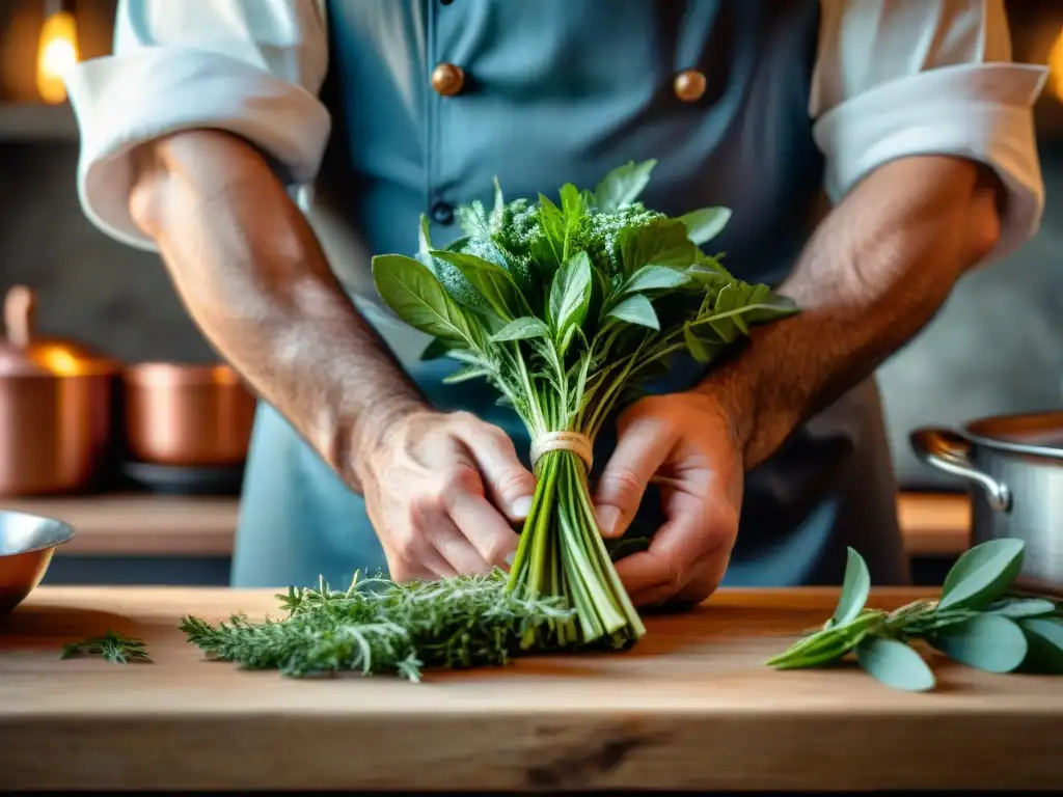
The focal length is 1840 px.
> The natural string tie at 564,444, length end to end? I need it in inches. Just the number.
1.4
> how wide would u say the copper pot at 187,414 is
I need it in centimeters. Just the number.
14.0
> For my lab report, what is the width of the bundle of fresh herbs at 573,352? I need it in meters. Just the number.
0.274
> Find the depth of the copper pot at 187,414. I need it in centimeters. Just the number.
201.6
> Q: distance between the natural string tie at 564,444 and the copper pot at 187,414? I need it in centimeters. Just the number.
100.9
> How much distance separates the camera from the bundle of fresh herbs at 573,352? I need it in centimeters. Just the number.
111.7
